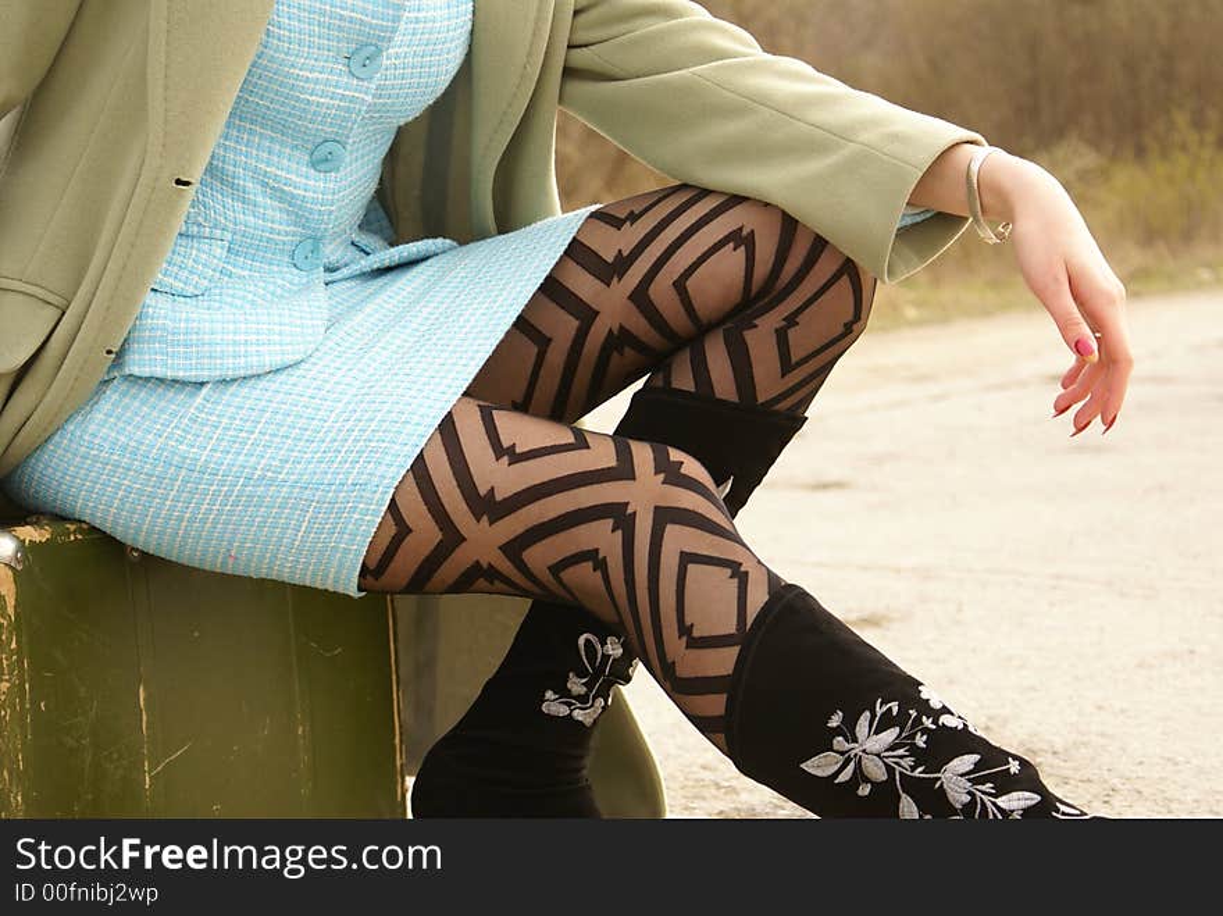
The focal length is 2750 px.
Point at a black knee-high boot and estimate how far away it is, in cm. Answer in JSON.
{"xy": [562, 642], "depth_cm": 174.5}
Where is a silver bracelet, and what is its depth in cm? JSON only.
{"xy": [977, 198], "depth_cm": 172.8}
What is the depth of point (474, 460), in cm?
161.3
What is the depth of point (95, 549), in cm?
164.8
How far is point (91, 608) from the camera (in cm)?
164.8
